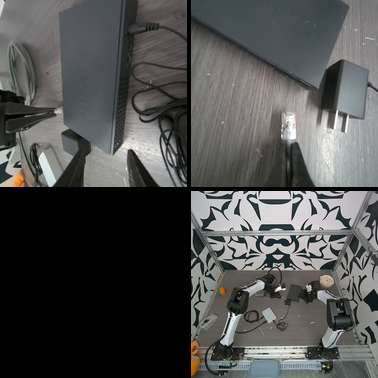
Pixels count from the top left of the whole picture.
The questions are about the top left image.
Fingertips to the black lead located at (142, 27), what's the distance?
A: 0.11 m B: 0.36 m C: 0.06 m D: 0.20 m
A
